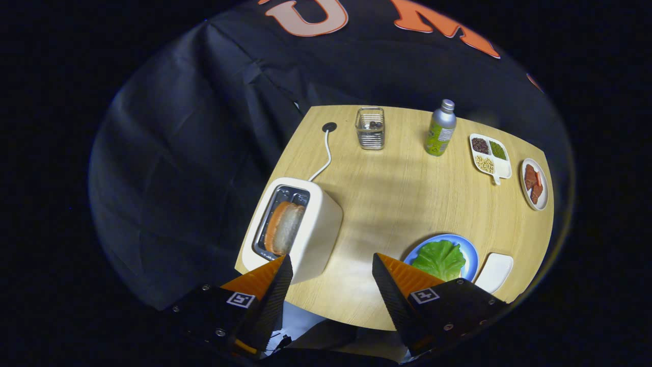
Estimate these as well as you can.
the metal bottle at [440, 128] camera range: 30.0 cm.
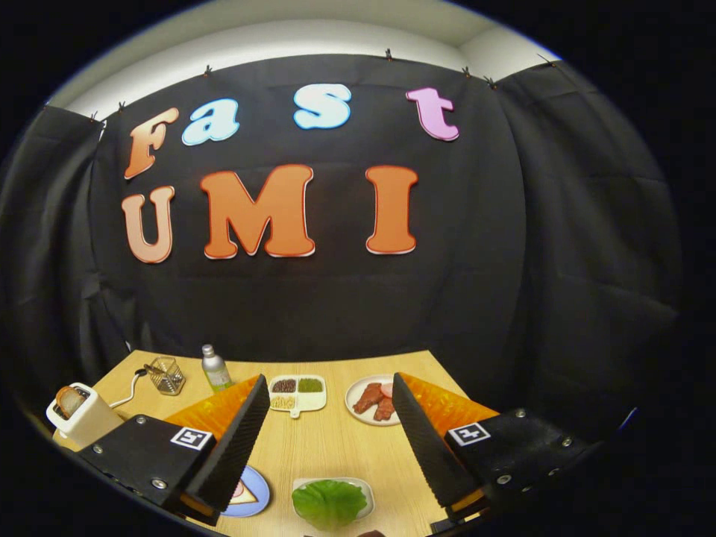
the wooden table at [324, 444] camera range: 37.1 cm.
